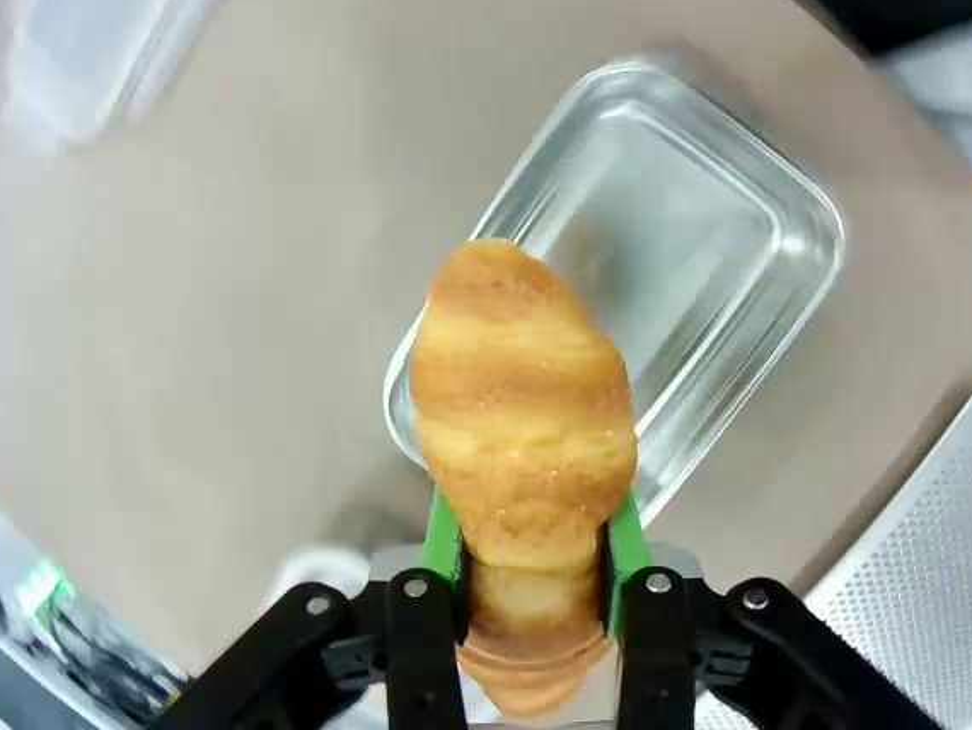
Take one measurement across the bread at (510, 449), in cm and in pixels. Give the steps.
True size ≈ 4.1 cm
Edge pixels: (428, 462), (632, 431)
Size in pixels = √((632 - 428)² + (462 - 431)²) = 206 px
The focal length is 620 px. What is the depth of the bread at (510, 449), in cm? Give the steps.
Depth = focal length × true size / size in pixels = 620 × 4.1 / 206 = 12.3 cm
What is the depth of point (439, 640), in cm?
8.7
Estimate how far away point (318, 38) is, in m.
0.265
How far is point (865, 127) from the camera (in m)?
0.255
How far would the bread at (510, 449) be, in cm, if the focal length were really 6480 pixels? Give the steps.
Depth = focal length × true size / size in pixels = 6480 × 4.1 / 206 = 129.0 cm
